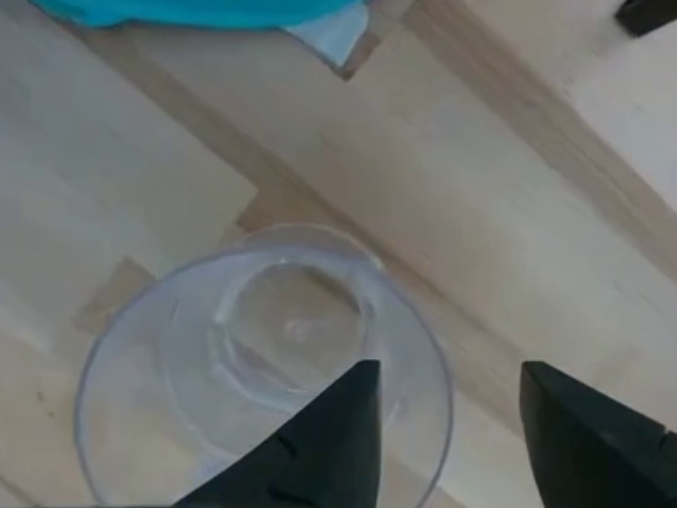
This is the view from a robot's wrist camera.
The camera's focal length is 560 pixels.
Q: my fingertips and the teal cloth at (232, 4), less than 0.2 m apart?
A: Yes
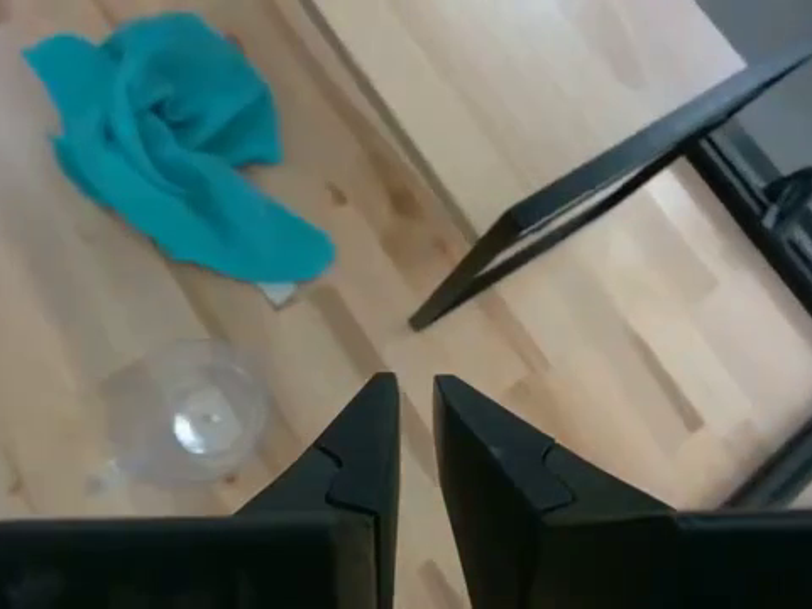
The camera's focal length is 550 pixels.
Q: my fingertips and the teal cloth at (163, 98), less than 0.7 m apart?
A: Yes
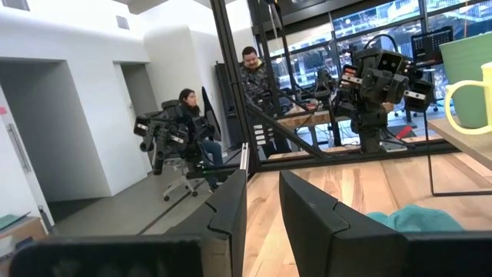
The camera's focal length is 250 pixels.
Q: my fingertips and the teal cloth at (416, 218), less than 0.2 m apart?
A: No
